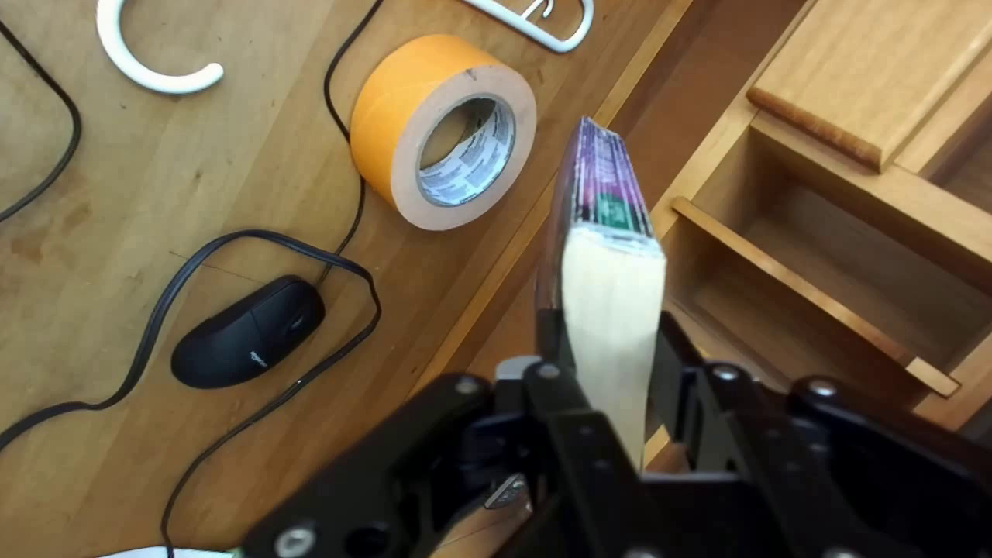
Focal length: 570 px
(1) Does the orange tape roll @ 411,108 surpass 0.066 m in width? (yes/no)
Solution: yes
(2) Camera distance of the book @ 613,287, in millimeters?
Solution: about 165 mm
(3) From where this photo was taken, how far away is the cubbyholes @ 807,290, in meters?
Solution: about 0.331 m
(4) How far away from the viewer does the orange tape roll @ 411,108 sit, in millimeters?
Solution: about 322 mm
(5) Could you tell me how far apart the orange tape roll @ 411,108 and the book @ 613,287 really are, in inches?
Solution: about 8.0 in
